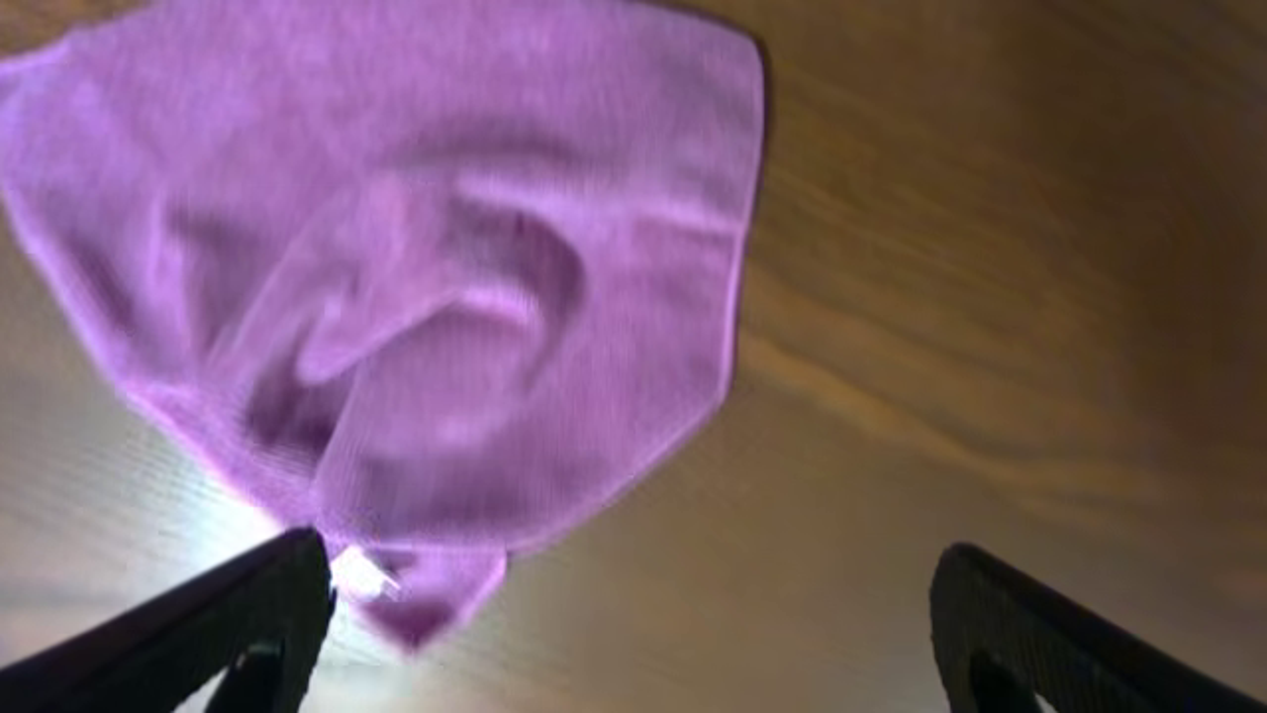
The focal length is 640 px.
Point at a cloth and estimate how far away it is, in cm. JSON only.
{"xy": [381, 208], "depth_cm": 25.4}
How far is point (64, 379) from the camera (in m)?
0.260
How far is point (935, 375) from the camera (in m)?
0.276
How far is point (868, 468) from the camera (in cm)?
28.0
